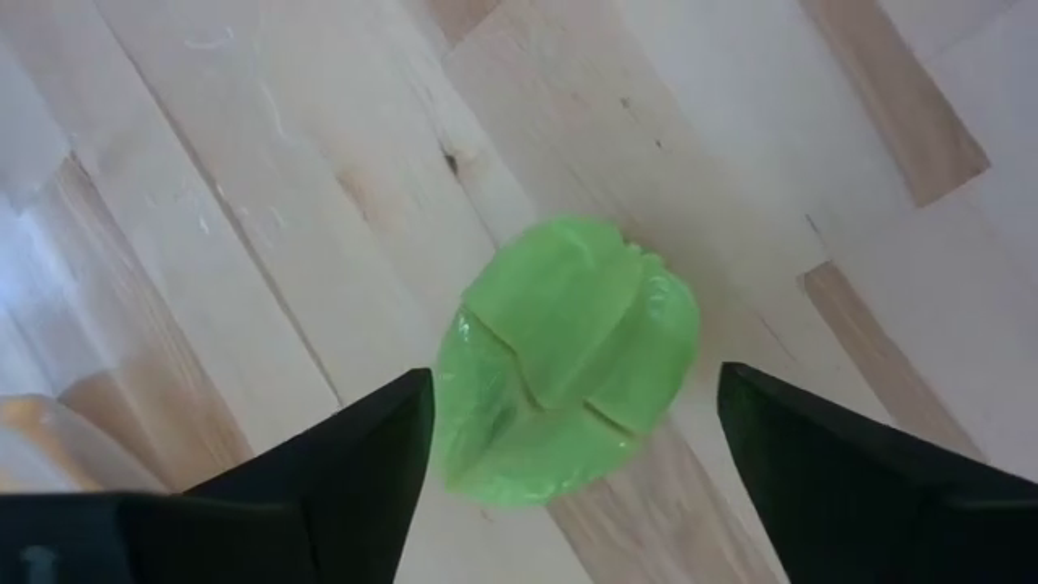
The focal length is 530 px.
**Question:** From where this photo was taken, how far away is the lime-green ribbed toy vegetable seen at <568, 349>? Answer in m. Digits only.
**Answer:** 0.113

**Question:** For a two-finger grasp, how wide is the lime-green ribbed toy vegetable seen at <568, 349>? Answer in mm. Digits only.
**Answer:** 50

